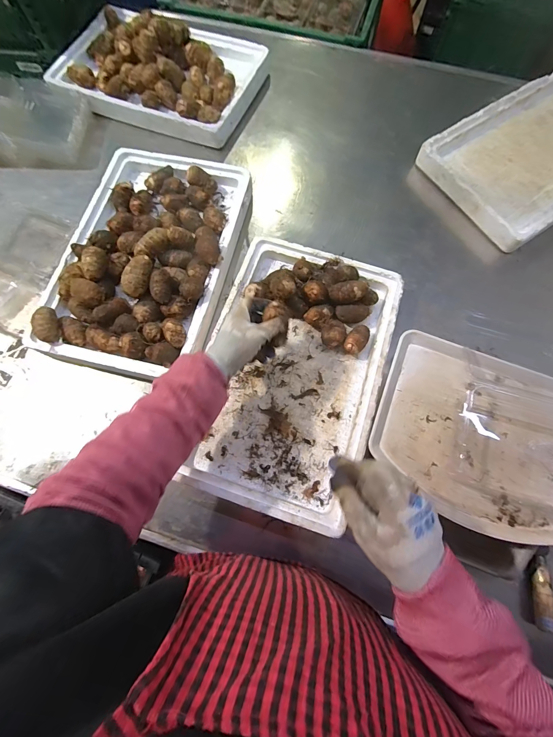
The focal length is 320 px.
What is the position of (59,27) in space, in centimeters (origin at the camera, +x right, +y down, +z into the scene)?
(-54.1, -85.2, 80.0)

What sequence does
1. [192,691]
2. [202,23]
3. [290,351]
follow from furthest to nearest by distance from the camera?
1. [202,23]
2. [290,351]
3. [192,691]

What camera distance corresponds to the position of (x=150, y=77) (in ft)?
2.50

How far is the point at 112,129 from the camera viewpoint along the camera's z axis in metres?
0.80

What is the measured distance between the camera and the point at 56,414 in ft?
1.97

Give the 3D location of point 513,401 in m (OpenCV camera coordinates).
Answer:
(0.339, 0.047, 0.457)

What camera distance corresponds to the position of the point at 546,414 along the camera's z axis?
1.484ft

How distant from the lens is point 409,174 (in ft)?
2.43

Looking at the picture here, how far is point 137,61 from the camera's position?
788 mm

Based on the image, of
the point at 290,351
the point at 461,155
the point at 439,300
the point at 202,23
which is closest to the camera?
the point at 290,351

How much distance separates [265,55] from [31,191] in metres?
0.67

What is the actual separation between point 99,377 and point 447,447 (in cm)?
62.2

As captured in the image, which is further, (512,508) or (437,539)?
(512,508)

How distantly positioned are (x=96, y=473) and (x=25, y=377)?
16.17 inches

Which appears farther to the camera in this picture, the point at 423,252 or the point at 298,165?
the point at 298,165

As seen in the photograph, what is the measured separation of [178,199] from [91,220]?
18.1 cm

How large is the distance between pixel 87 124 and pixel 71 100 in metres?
0.07

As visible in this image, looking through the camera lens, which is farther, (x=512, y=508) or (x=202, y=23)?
(x=202, y=23)

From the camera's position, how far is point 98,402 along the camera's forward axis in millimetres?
637

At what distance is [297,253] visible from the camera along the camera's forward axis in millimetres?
622

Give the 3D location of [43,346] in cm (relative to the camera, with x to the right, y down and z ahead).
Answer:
(-40.8, -3.8, 56.1)

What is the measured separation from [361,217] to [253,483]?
1.935 ft

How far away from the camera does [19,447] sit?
0.57 m
